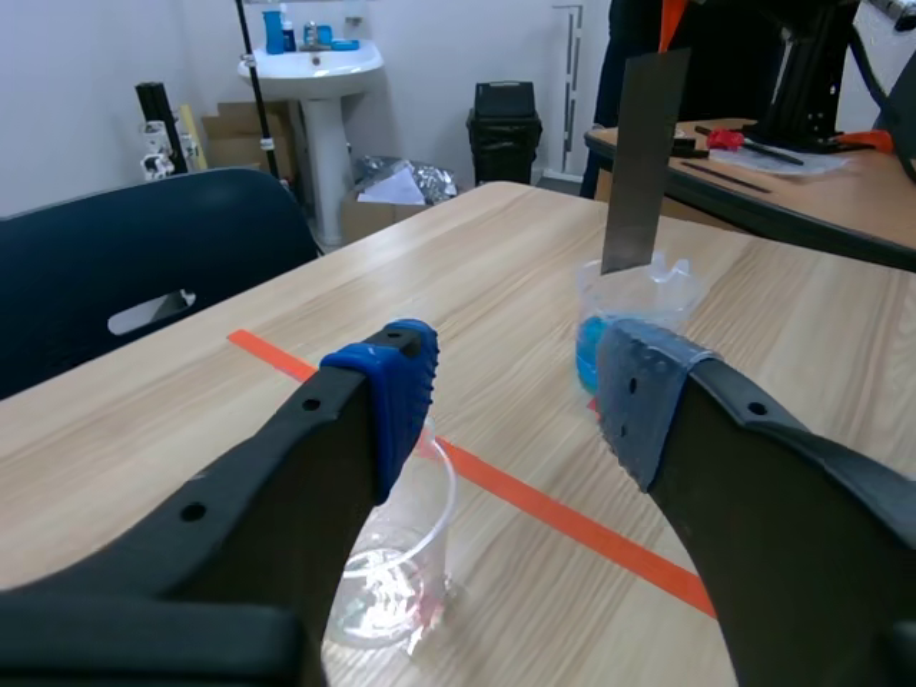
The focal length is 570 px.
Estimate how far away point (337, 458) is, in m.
0.10
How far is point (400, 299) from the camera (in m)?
0.59
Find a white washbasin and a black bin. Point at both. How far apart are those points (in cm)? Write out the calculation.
White washbasin: at (322, 75), depth ≈ 217.1 cm
Black bin: at (504, 122), depth ≈ 234.3 cm
Offset in the image plane ≈ 72.7 cm
Depth offset = 234.3 - 217.1 = 17.2 cm
Total distance = √(offset in the image plane² + depth offset²) = √(72.7² + 17.2²) = 74.7 cm
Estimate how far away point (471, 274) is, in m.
0.63
